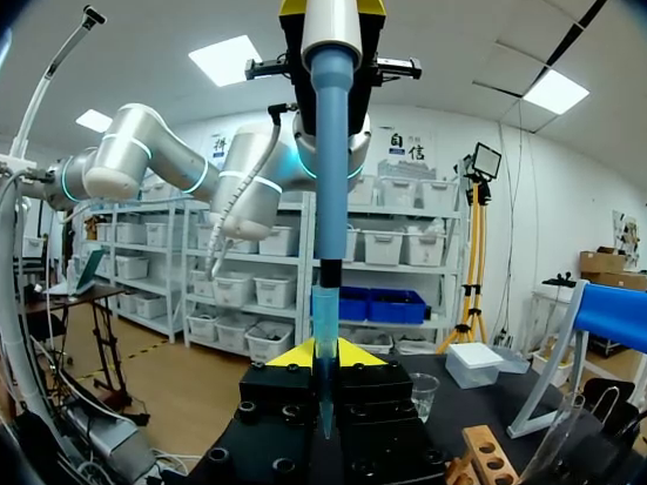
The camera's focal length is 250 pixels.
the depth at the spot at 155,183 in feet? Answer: 7.4ft
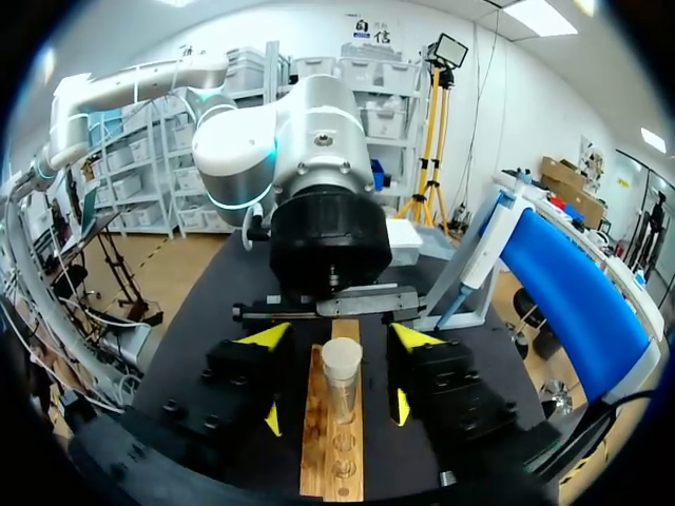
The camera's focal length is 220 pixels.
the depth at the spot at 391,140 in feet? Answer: 5.0ft
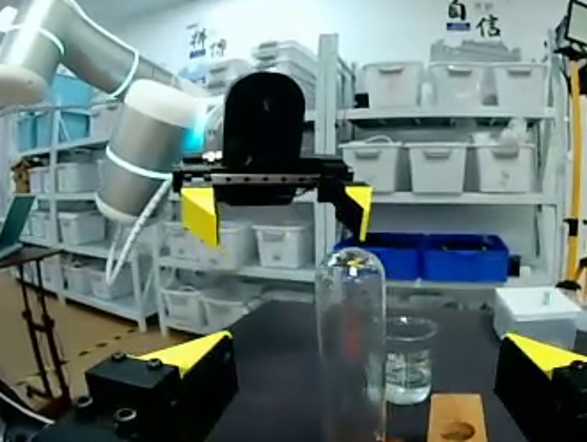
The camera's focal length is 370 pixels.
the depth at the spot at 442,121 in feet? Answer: 6.2ft
